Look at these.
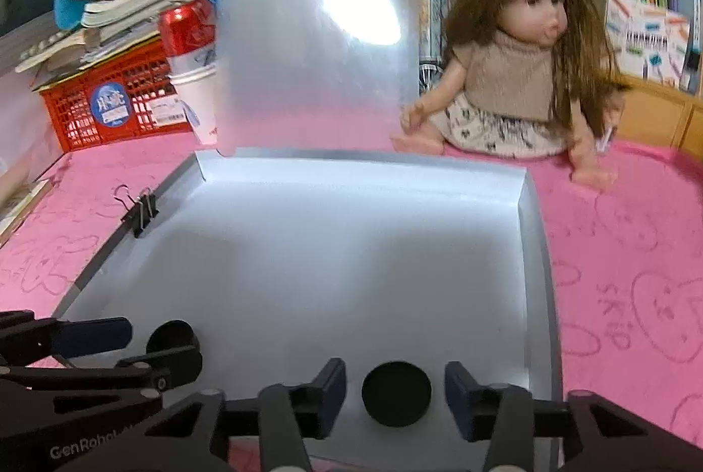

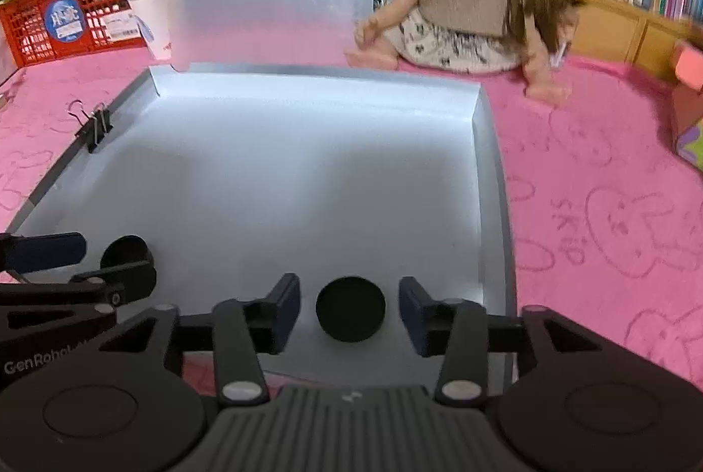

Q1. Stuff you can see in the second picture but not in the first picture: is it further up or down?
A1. down

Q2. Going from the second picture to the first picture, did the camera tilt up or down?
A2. up

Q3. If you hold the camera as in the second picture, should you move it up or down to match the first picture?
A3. up

